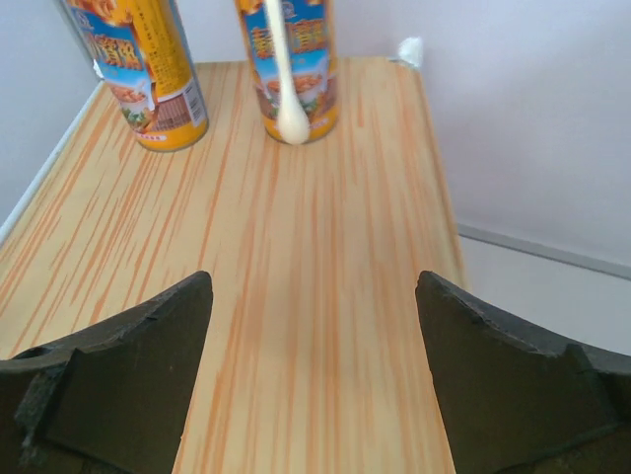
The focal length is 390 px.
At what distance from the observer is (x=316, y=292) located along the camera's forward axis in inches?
8.93

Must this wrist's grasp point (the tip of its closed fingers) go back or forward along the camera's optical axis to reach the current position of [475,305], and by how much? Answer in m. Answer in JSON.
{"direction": "back", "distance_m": 0.044}

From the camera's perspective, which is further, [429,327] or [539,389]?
[429,327]

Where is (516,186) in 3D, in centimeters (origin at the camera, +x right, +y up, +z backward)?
(28.5, 7.3, -55.2)

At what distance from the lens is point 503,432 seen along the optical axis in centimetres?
8.2

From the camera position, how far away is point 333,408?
18.7cm

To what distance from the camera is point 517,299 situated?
0.566 metres

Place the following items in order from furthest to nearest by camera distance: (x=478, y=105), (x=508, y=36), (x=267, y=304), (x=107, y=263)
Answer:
(x=478, y=105) > (x=508, y=36) > (x=107, y=263) > (x=267, y=304)

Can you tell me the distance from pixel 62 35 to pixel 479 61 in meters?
0.610

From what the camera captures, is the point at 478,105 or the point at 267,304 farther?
the point at 478,105

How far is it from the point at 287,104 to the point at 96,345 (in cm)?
22.1

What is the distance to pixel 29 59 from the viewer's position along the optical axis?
21.91 inches

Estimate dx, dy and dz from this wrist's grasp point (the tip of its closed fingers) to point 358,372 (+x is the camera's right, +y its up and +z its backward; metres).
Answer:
(0.022, -0.053, -0.047)

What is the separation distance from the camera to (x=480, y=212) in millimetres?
616

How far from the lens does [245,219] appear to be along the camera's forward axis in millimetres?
264

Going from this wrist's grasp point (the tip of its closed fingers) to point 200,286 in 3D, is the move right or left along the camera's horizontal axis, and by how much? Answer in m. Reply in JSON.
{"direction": "left", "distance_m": 0.039}

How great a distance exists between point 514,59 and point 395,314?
36.2cm

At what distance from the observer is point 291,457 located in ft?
0.573

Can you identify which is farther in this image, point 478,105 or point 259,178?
point 478,105

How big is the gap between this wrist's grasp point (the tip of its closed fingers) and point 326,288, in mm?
80

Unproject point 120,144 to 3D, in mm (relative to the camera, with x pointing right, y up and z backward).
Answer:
(-164, 76, -316)

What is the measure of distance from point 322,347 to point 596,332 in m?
0.512

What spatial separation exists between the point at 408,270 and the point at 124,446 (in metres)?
0.179

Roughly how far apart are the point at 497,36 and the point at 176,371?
17.99 inches

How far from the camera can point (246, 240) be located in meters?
0.253

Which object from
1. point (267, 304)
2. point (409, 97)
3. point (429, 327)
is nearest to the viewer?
point (429, 327)

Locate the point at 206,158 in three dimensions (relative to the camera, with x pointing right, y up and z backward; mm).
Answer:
(-89, 62, -306)
